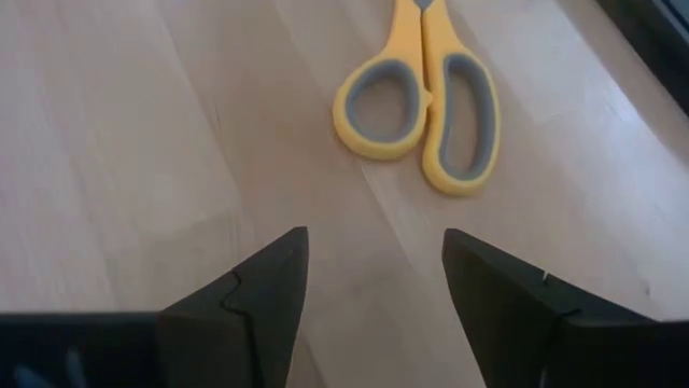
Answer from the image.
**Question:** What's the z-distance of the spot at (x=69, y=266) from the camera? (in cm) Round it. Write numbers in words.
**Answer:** eleven centimetres

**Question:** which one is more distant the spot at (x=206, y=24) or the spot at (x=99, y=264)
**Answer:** the spot at (x=206, y=24)

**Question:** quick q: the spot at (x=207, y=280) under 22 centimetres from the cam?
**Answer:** yes

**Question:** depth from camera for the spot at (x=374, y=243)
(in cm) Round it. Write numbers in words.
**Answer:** thirteen centimetres

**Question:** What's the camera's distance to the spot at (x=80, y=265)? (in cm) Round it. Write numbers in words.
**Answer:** eleven centimetres

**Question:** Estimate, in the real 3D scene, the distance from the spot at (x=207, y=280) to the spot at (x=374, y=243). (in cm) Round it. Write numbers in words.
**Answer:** six centimetres

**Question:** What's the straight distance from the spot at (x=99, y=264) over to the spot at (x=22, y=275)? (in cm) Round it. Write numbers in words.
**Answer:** two centimetres

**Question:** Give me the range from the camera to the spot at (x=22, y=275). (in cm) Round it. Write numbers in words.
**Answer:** ten centimetres

